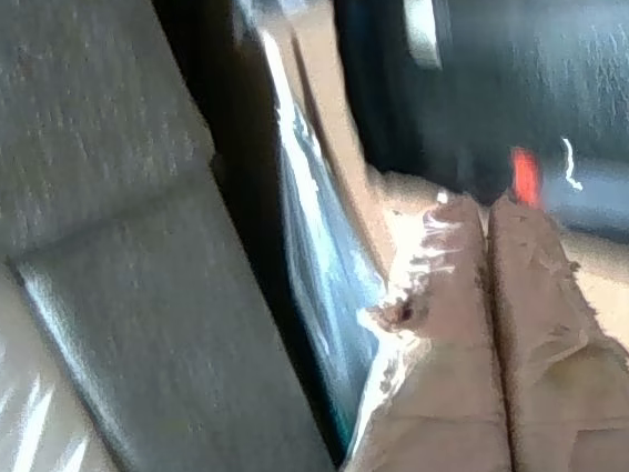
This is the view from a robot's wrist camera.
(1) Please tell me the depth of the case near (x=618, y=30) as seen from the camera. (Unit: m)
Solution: approximately 0.270 meters
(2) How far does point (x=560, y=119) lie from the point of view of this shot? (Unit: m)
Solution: approximately 0.311 meters
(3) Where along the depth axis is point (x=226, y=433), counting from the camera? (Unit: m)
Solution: approximately 0.795 meters
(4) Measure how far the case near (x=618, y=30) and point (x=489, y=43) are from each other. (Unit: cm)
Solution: approximately 6.9 centimeters
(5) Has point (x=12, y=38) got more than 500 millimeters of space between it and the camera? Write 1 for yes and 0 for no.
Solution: 1
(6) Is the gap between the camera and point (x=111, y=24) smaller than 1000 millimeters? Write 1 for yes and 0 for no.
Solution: 1
